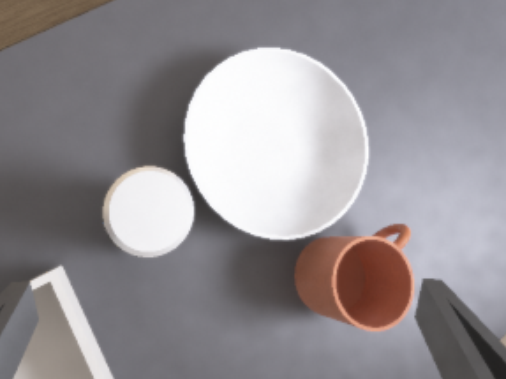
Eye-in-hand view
[request] how far to the bowl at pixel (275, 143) from the fingertips
Roughly is fine. Answer in a sentence.
[reply] It's 41 centimeters.
[request] what in-plane offset gets the end effector aligned with the spot at pixel (254, 311) in the wrist cam view
Roughly is fine. Answer in a sentence.
[reply] Translate 3 centimeters right and 28 centimeters down.
[request] 50 centimeters forward along the gripper axis — would that still leave it short of the mug? (yes/no)
[reply] no
[request] Is the can still farther away than 48 centimeters along the line the tool tip is pointing? (yes/no)
[reply] no
